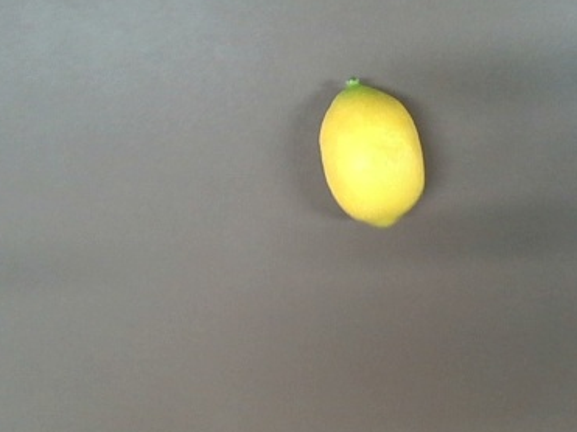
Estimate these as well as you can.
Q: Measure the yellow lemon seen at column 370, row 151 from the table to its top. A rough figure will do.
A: It's 6 centimeters tall.
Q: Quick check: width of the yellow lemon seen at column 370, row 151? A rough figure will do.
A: Maybe 6 centimeters.
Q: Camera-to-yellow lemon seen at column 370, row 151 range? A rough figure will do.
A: About 36 centimeters.
